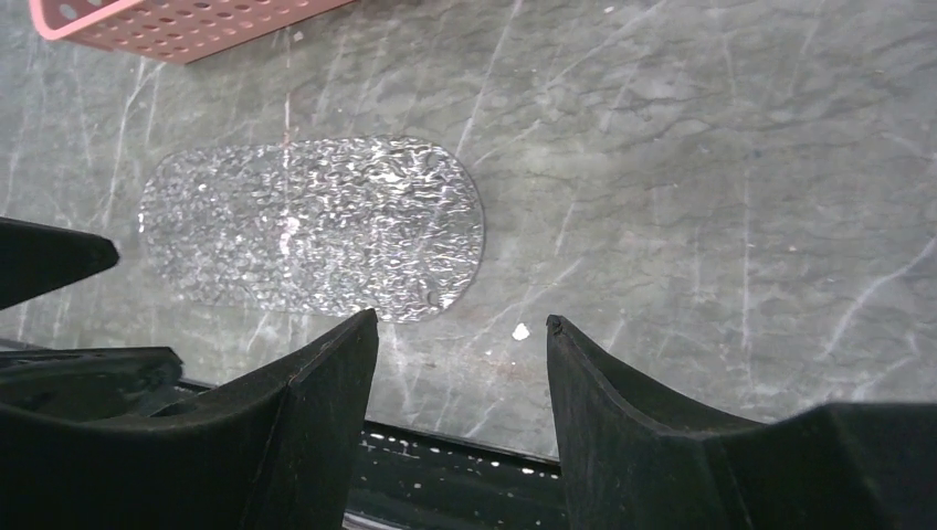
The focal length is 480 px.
Relative to the gripper, is the pink basket @ (167,30) on the left? Yes or no?
=> Yes.
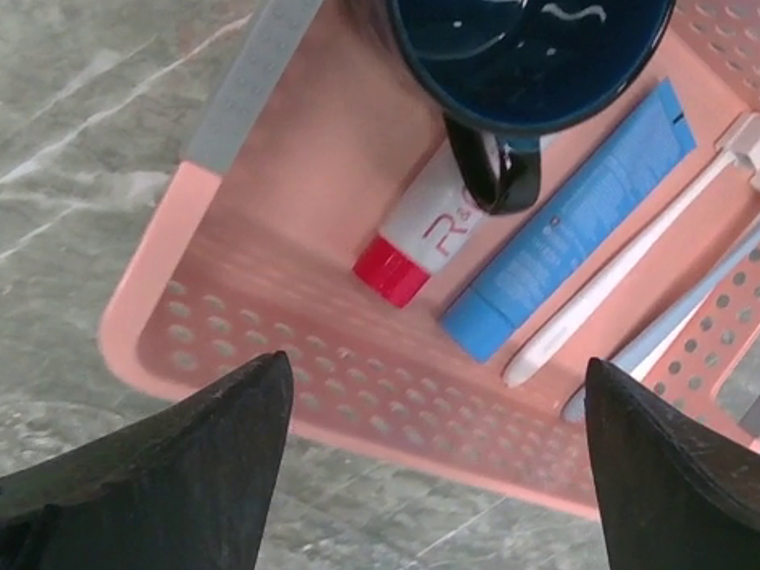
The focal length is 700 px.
Relative to the gripper, is the blue toothpaste tube @ (647,146) on the left? Yes or no?
=> No.
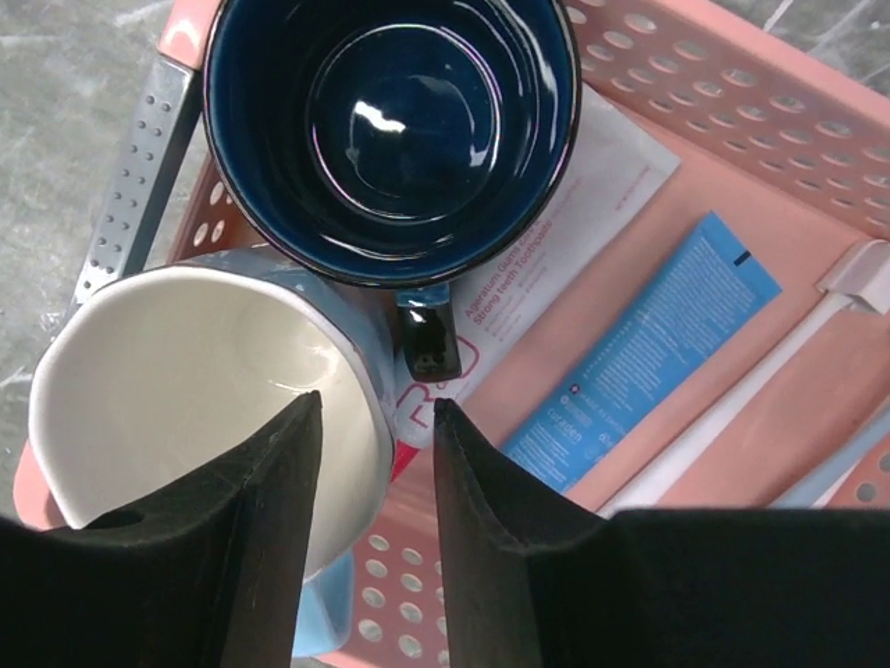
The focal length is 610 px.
Relative to the gripper, is the pink basket @ (822,170) on the left? Yes or no?
=> No.
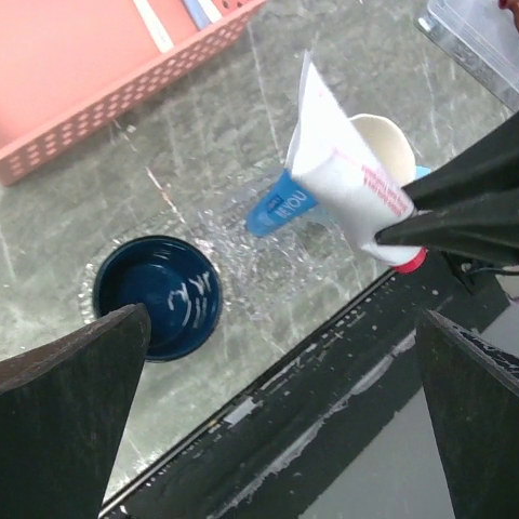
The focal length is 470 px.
Relative to the gripper, is the glossy dark blue mug @ (156,273) on the left? Yes or no?
=> Yes.
